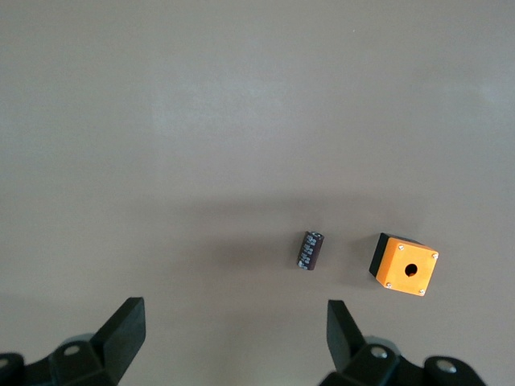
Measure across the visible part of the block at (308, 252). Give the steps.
Physical span ≈ 6.7 cm
Edges: (303, 269), (315, 232)
Span in pixels = √((315 - 303)² + (269 - 232)²) = 39 px
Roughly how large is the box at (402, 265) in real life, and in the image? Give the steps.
Physical span ≈ 8.3 cm
Edges: (395, 290), (410, 241)
Span in pixels = √((410 - 395)² + (290 - 241)²) = 51 px
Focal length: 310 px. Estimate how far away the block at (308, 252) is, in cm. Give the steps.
Distance = focal length × physical span / span in pixels = 310 × 6.7 / 39 = 53.3 cm
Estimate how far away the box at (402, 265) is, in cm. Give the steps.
Distance = focal length × physical span / span in pixels = 310 × 8.3 / 51 = 50.5 cm
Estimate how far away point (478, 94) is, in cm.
52.5
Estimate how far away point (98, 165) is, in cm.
51.2
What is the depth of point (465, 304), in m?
0.59
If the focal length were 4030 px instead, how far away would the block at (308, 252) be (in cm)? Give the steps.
Distance = focal length × physical span / span in pixels = 4030 × 6.7 / 39 = 692.3 cm
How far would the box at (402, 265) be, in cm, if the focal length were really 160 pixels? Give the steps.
Distance = focal length × physical span / span in pixels = 160 × 8.3 / 51 = 26.0 cm
